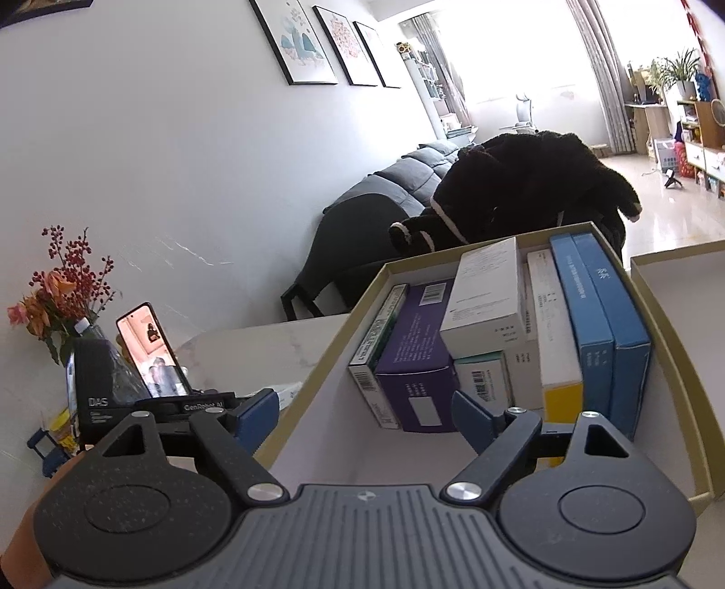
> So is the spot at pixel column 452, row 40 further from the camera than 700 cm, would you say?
no
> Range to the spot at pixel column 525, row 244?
roughly 32.2 cm
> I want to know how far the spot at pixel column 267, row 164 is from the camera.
roughly 119.2 cm
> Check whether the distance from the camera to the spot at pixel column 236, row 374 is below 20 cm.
no
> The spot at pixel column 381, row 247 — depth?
roughly 122.0 cm
